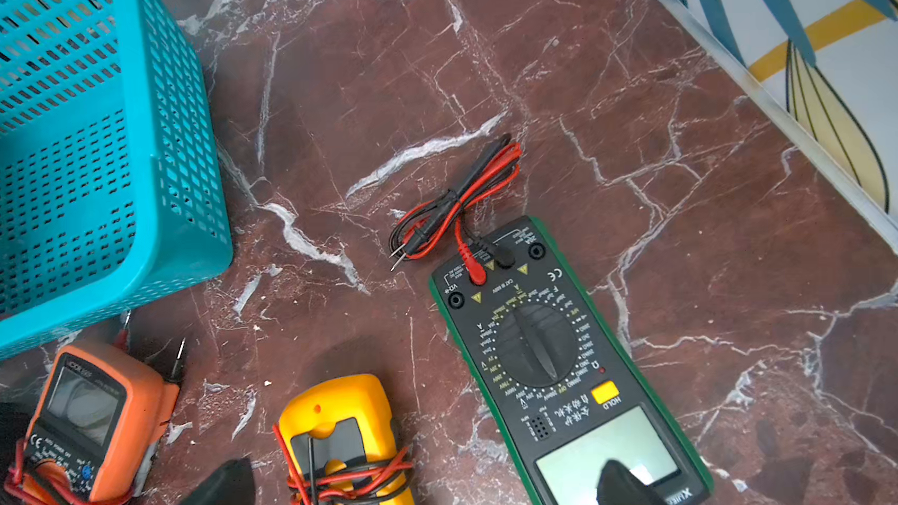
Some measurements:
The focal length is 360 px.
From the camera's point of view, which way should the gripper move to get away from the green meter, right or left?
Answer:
Left
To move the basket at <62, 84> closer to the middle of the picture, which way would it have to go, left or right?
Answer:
Right
